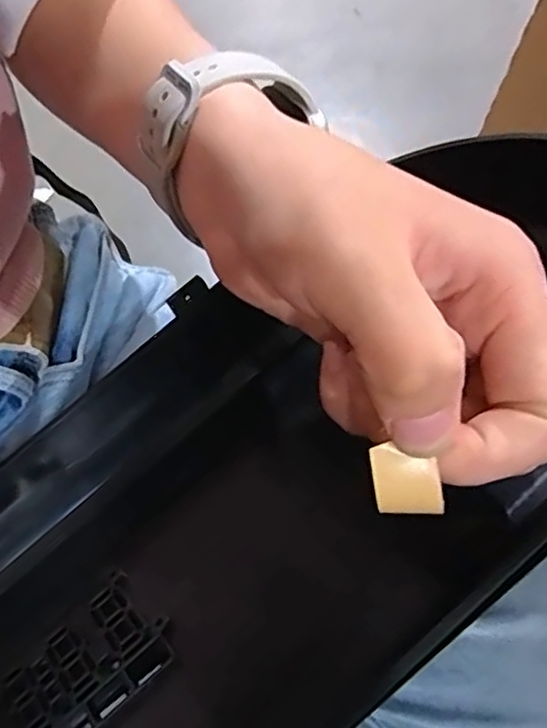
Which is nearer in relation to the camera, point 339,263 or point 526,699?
point 339,263

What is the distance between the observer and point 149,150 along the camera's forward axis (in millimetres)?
210

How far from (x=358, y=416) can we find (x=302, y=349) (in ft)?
0.44

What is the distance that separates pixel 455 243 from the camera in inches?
6.34

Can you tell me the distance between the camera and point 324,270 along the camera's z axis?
14.7 centimetres

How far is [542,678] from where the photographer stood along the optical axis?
0.21 m

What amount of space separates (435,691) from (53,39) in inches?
11.44

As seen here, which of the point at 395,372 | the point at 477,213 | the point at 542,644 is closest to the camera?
the point at 395,372

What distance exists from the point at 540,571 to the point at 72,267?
0.24 metres

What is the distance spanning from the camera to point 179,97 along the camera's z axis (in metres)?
0.20

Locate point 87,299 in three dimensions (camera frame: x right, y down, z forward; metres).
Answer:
(-0.093, -0.032, 0.321)

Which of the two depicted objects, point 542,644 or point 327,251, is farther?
point 542,644

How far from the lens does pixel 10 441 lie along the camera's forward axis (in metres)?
0.26

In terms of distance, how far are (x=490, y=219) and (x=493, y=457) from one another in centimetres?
5.9

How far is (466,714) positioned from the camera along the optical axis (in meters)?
0.22

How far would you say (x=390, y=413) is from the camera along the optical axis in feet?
0.47

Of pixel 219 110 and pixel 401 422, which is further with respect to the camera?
pixel 219 110

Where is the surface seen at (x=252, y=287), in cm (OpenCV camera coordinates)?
(-0.7, -2.3, 19.6)

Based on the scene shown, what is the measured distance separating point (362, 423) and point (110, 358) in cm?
17.2

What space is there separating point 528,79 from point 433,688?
0.31m

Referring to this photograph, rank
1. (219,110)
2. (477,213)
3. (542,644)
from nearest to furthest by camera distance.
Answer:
1. (477,213)
2. (219,110)
3. (542,644)

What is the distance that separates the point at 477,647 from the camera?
0.22 m

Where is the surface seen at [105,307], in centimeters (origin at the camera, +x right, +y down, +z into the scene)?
(-9.0, -3.0, 34.3)
